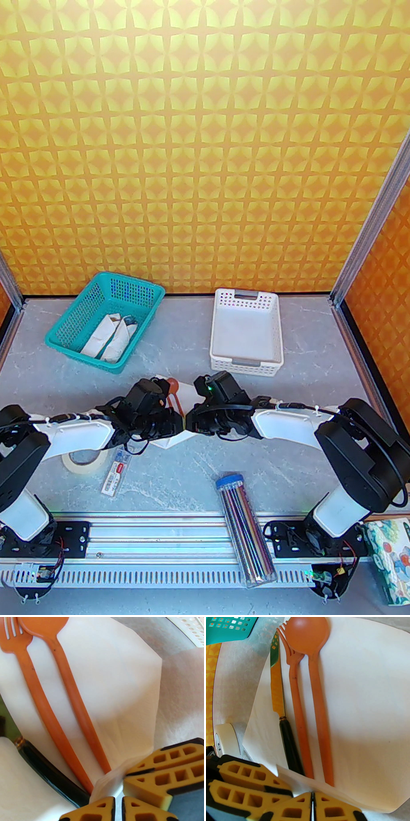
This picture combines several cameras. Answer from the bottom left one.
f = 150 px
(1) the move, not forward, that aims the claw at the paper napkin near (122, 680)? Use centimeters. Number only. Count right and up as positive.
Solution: (+1.4, +6.1)
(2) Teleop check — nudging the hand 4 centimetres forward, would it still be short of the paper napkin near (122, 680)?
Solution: Yes.
